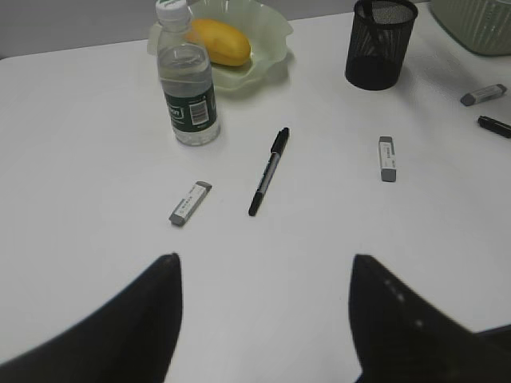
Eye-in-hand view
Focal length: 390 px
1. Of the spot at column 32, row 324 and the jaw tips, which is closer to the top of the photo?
the jaw tips
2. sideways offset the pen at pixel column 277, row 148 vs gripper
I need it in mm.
right 22
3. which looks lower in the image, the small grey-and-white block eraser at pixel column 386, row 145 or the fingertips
the fingertips
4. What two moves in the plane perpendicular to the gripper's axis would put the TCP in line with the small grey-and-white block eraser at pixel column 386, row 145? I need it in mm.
right 152, then down 62
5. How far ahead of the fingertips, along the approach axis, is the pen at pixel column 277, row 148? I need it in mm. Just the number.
358
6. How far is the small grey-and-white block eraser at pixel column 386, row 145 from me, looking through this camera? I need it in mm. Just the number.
473
